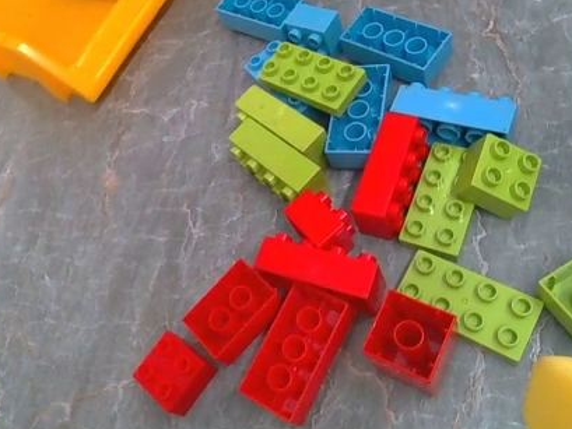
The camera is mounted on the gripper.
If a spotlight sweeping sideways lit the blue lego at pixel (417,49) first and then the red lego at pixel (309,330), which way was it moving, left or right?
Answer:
Left.
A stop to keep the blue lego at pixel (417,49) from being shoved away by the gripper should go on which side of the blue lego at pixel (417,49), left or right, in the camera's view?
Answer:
Right.
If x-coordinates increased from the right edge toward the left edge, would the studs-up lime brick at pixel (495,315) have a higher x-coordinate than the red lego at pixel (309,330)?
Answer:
No.
